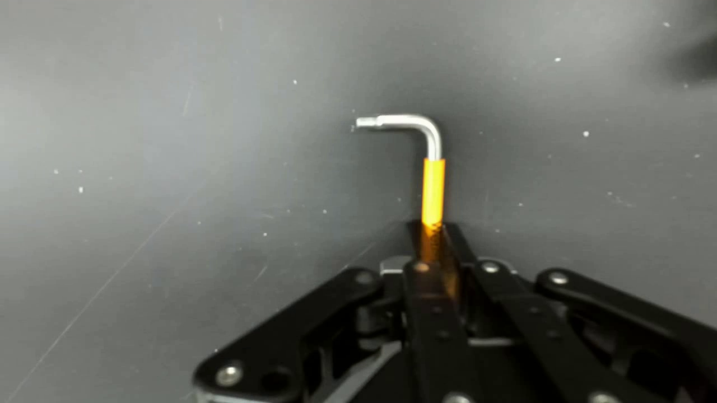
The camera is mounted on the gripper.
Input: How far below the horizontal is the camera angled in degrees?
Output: 75°
